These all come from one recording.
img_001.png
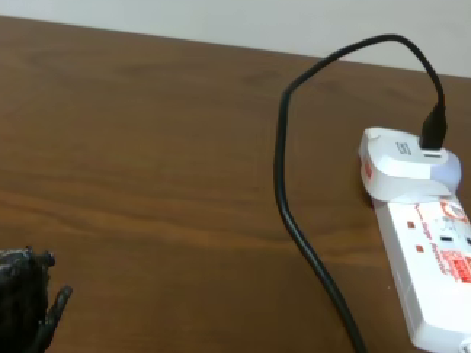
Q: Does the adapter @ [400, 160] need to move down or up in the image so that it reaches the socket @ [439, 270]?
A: down
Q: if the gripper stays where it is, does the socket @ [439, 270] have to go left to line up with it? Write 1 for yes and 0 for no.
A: 1
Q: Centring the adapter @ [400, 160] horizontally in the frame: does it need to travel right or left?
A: left
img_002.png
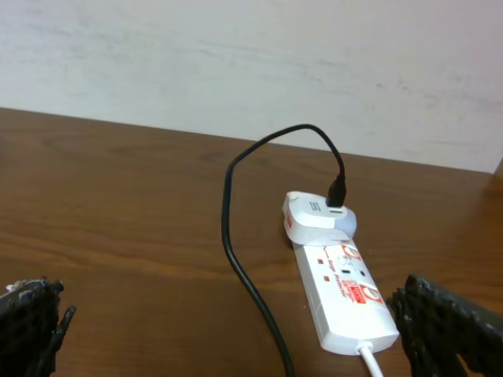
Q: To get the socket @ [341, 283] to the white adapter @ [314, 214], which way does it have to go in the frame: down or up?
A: up
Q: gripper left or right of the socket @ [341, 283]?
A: left
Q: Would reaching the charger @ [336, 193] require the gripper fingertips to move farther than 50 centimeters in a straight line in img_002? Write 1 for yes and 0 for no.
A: 0
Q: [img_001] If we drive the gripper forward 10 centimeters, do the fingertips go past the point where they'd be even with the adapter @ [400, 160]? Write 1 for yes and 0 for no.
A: 0
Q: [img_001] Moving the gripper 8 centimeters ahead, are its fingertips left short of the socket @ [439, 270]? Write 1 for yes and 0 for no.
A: 1
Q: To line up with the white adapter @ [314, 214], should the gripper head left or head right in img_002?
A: right
